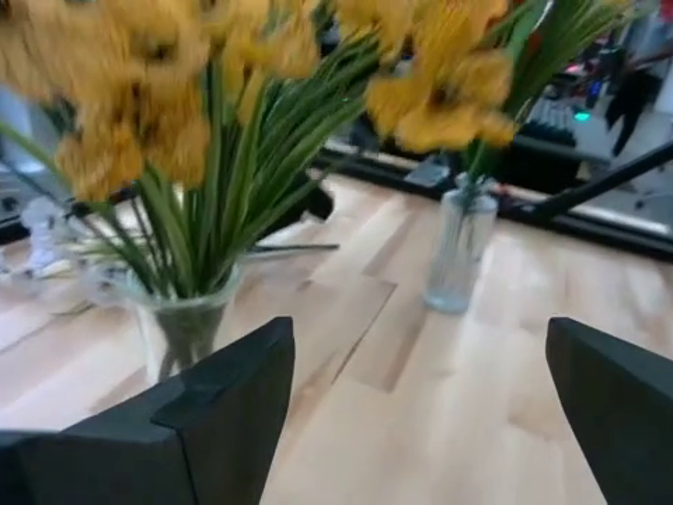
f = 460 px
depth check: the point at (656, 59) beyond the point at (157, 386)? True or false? true
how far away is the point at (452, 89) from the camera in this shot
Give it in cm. 9.8 cm
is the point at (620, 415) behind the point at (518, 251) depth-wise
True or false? false
